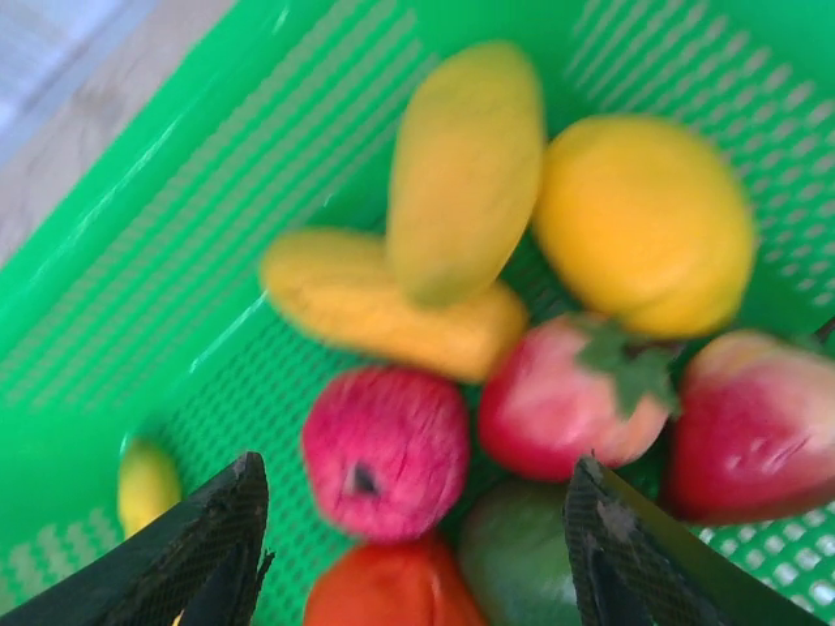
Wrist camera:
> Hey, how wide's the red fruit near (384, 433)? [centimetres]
6.0 centimetres
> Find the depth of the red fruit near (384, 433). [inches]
6.9 inches
